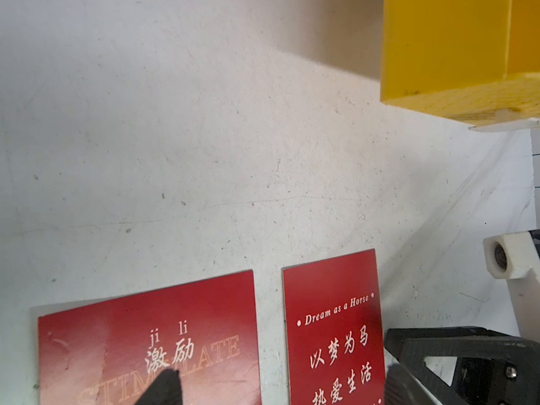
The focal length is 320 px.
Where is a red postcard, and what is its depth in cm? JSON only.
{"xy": [107, 344], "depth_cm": 13.2}
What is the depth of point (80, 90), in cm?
13.0
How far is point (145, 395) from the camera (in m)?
0.080
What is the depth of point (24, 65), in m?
0.119
